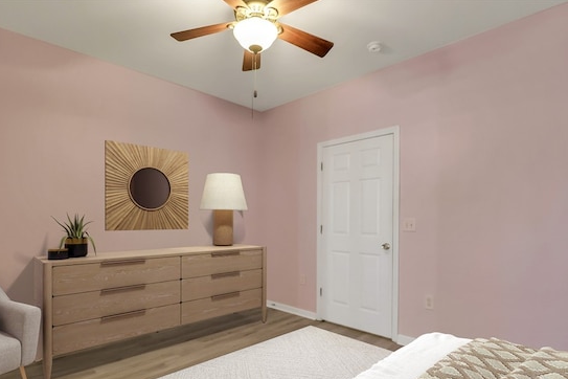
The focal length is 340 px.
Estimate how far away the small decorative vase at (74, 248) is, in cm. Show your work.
Endpoints: (63, 244), (88, 244)
Real size ~ 18.5 cm
Size in the image = 88 - 63 = 25 px
Distance from the camera = focal length * real size / size in the image = 340 * 18.5 / 25 = 251.6 cm
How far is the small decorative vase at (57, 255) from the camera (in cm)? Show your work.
Endpoints: (47, 254), (68, 254)
Real size ~ 15.0 cm
Size in the image = 68 - 47 = 21 px
Distance from the camera = focal length * real size / size in the image = 340 * 15.0 / 21 = 242.9 cm
